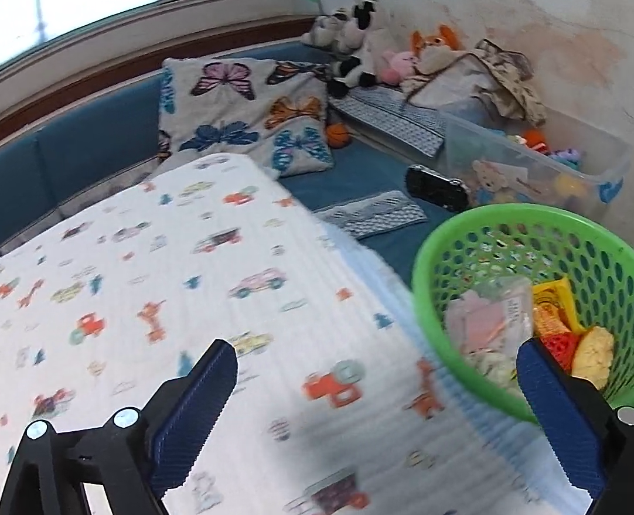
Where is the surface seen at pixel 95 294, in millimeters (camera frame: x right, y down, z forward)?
(-243, 42, 339)

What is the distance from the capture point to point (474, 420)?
20.5cm

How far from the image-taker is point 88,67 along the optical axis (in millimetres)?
1343

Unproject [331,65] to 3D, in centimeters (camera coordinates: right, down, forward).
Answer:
(3.4, -73.2, 124.9)

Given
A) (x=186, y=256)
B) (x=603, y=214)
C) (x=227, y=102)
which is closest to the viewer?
(x=186, y=256)

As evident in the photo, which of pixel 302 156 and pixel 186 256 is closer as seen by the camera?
pixel 186 256

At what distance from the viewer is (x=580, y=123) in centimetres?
68.8

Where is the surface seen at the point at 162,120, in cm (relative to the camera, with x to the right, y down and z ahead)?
(-51.8, -43.2, 104.2)

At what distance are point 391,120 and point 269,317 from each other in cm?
92.3

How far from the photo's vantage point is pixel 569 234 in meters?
0.346

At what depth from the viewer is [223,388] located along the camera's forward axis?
0.343 ft

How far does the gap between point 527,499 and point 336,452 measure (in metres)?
0.126

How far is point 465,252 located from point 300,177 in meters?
0.772

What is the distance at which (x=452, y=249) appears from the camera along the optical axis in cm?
35.8

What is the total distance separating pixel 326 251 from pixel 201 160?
0.313 metres

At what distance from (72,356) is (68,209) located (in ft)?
3.389

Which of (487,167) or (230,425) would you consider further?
(487,167)

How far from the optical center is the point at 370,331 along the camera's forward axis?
273mm

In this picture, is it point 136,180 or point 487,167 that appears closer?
point 487,167

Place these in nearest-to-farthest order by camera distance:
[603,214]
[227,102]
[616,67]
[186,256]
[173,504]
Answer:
[173,504]
[186,256]
[616,67]
[603,214]
[227,102]

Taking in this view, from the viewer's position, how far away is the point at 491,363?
0.299 meters

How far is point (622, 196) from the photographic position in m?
0.660

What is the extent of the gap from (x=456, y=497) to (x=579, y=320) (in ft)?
1.065
